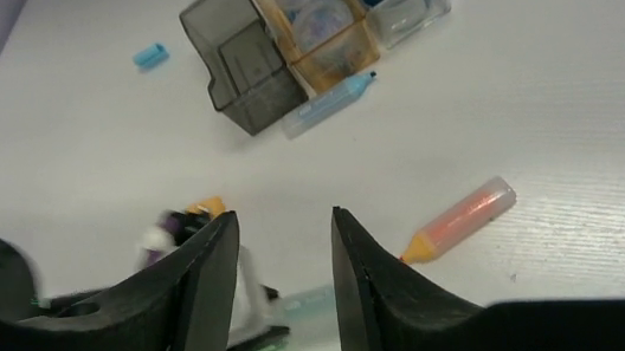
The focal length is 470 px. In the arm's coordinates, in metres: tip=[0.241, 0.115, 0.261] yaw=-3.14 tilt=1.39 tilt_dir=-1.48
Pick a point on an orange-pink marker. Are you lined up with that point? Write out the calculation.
Orange-pink marker: pixel (494, 197)
Going straight down, the gripper lands at: (432, 327)
Gap right in the image: about 0.060 m
Gap up in the image: about 0.088 m
Image right, in the arm's axes = (cos(yaw), sin(yaw)) = (cos(-3.14), sin(-3.14)) = (-1.000, -0.002)
Image up, in the arm's axes = (-sin(yaw), cos(yaw)) = (0.002, -1.000)
Move = gap right * image right + gap up * image up = 0.060 * (-1.000, -0.002) + 0.088 * (0.002, -1.000) = (-0.060, -0.088) m
Goal = tip + move = (0.241, 0.115) + (-0.060, -0.088) = (0.181, 0.027) m
Distance to move = sqrt((-0.060)^2 + (-0.088)^2) = 0.107 m
Lined up (within 0.02 m)? 0.107 >= 0.02, so no
